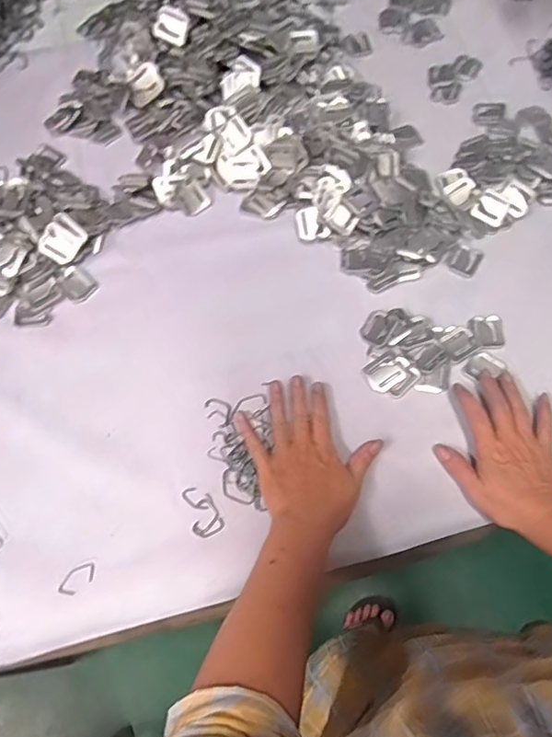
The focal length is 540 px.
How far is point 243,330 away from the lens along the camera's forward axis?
1.965 ft

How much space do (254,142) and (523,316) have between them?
37.2 cm

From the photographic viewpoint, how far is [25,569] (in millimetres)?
504

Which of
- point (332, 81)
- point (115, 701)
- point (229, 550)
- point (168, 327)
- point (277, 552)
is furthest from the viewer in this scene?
point (115, 701)

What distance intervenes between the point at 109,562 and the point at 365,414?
0.947 feet

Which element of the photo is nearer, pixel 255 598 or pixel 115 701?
pixel 255 598

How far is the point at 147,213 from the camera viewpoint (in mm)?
670

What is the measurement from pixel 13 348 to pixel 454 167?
551 mm

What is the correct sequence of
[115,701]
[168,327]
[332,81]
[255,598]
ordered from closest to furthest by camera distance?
[255,598] → [168,327] → [332,81] → [115,701]

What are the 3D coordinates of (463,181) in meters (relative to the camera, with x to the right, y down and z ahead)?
(0.224, -0.220, 0.651)

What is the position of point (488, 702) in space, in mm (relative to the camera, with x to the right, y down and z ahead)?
(102, 160, 237)

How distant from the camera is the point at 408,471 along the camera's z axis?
0.521 m

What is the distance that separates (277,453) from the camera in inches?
20.19

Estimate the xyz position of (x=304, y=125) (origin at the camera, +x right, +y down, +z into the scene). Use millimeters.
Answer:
(37, -287, 673)

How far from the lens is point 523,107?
714 millimetres

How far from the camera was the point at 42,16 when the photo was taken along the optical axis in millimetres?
835

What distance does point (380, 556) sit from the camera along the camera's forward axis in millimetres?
492

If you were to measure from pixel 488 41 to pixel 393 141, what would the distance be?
0.815 ft

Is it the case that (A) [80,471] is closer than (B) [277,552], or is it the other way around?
(B) [277,552]

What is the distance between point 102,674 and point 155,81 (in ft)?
3.735

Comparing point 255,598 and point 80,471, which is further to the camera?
point 80,471

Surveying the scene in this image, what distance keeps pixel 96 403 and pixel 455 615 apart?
0.932 metres

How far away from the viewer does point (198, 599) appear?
482 millimetres
